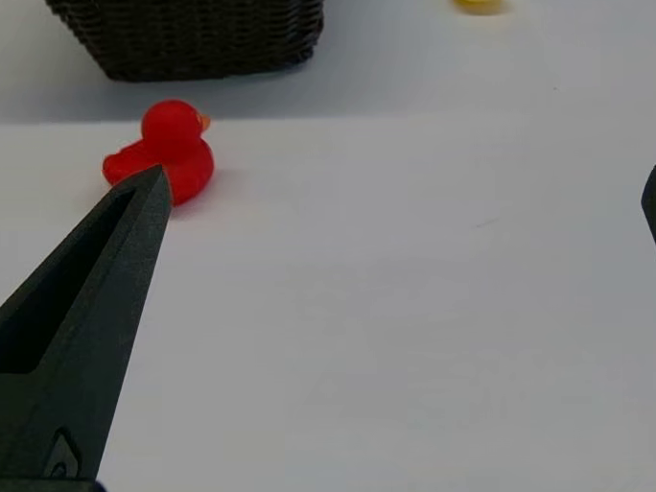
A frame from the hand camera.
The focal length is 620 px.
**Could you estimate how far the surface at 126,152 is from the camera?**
The depth is 28 centimeters.

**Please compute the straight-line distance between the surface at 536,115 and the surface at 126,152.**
Around 21 centimeters, point to point.

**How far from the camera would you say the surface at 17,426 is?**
Estimated at 7 centimeters.

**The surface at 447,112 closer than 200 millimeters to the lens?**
Nope.

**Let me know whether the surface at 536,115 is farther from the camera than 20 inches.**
Nope.

